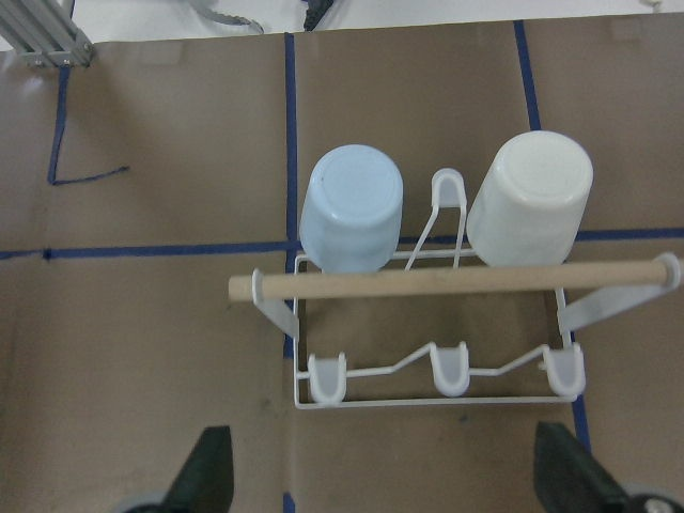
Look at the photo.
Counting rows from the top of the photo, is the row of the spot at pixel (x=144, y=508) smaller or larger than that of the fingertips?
Larger.
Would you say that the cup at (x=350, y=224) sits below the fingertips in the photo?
No.
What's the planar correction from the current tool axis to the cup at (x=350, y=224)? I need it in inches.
Left: 0.4 inches, then up: 2.6 inches.
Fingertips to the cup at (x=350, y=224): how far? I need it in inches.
6.0 inches.
